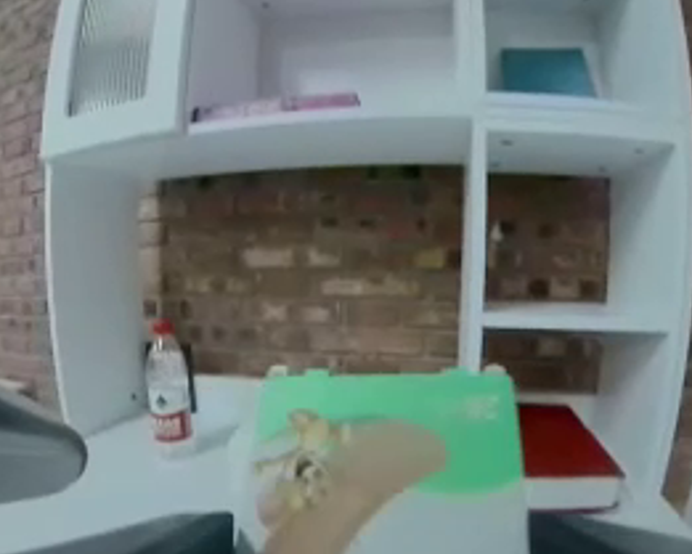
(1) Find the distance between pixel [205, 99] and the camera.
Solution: 610 mm
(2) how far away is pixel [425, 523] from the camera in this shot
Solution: 76 mm
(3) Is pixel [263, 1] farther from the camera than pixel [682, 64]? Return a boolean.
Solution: true
